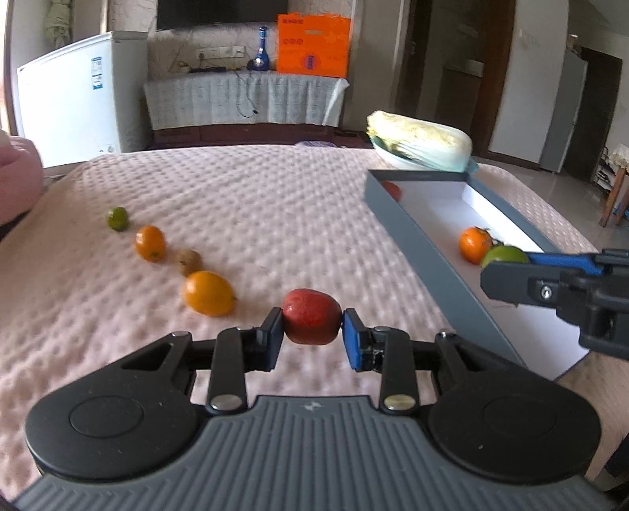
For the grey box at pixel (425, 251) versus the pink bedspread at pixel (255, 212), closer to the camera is the grey box.
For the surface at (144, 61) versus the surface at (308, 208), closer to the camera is the surface at (308, 208).
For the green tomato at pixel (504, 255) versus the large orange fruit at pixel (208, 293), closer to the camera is the green tomato.
